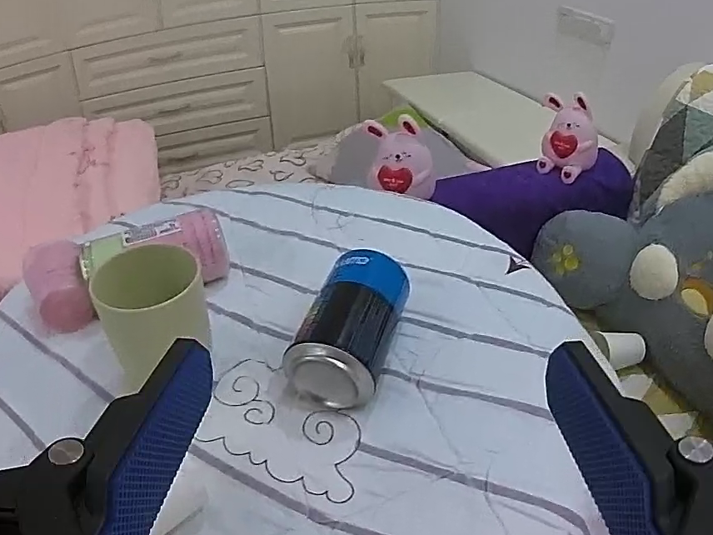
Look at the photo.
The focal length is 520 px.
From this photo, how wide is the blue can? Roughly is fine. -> About 0.06 meters
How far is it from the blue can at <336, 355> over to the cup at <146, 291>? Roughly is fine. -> About 0.15 meters
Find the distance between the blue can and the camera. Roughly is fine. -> About 0.31 meters
